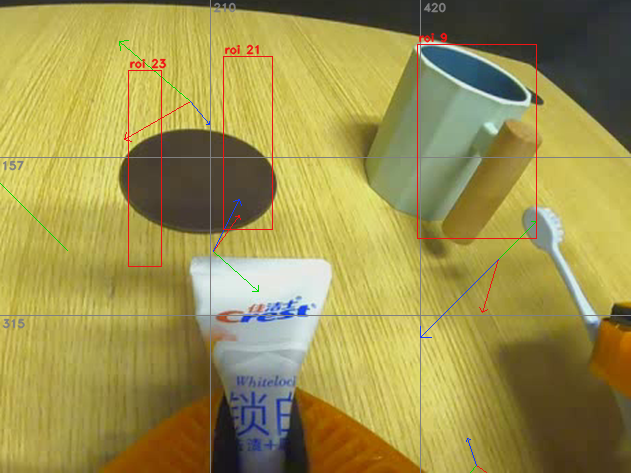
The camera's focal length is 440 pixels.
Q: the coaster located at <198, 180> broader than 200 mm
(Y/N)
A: N
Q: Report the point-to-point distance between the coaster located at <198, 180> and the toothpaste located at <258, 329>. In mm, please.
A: Close to 163 mm.
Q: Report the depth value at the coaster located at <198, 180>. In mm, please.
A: 270 mm.
